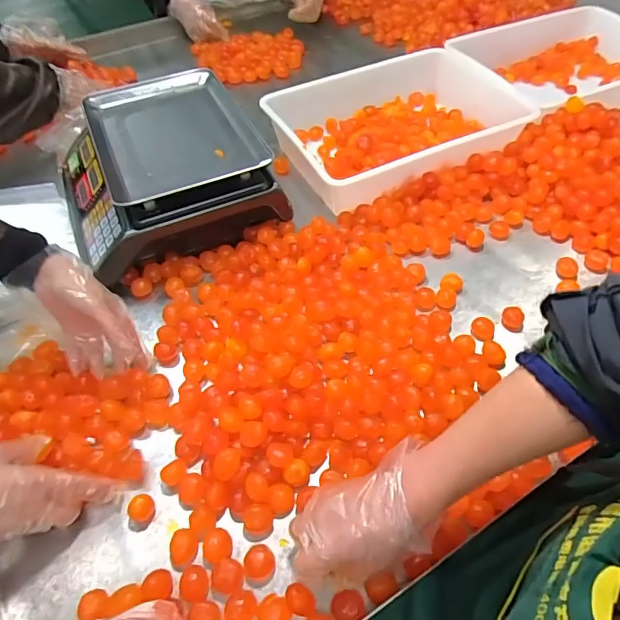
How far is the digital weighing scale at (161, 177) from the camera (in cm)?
76.7
